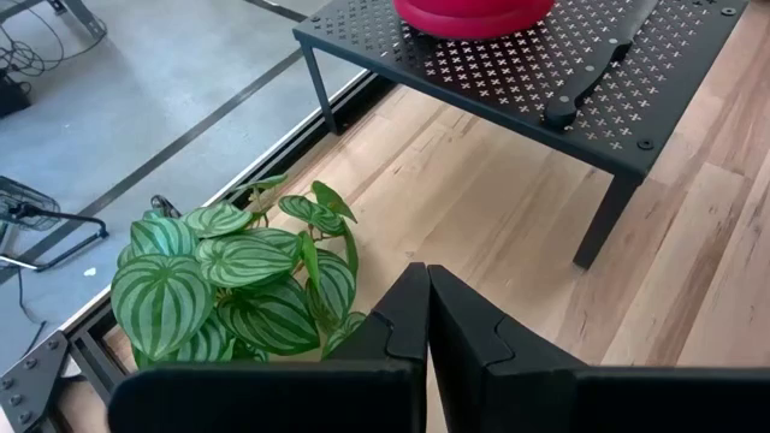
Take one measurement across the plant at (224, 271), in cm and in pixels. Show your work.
Physical size ~ 18.0 cm
Edge pixels: (112, 282), (357, 260)
Size in pixels = sqrt((357 - 112)**2 + (282 - 260)**2) = 246 px
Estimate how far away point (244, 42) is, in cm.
223.4
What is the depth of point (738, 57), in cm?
46.8
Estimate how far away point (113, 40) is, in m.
2.40
